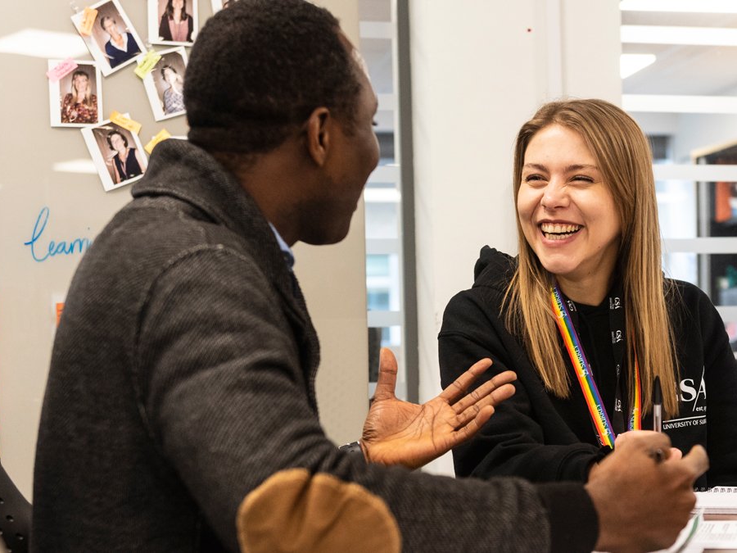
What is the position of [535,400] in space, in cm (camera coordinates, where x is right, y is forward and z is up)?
(35, 181, -26)

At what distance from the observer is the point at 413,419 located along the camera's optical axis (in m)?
1.42

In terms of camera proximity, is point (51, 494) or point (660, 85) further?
point (660, 85)

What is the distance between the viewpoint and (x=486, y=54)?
274 cm

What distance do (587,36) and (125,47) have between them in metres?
1.46

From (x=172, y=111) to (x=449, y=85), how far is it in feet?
2.80

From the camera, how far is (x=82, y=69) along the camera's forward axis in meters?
2.54

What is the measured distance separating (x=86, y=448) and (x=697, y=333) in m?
1.53

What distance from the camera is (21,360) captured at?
2500 millimetres

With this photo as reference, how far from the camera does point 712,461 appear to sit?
1.95 m

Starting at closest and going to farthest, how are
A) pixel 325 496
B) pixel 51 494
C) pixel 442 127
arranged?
pixel 325 496
pixel 51 494
pixel 442 127

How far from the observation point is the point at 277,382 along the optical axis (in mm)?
762

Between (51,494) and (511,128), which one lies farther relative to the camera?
(511,128)

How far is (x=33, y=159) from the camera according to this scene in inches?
99.5

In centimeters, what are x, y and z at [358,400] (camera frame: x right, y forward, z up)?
(-3, 270, -38)

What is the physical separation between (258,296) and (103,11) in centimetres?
202

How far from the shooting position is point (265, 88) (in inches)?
38.3

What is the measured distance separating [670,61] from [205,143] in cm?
237

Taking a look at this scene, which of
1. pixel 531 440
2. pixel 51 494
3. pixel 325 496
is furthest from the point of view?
pixel 531 440

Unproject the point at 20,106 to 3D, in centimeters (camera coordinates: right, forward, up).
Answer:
(-100, 252, 49)

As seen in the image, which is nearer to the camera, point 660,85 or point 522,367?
point 522,367

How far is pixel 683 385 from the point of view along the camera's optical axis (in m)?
1.89

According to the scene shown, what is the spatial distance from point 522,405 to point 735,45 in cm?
188
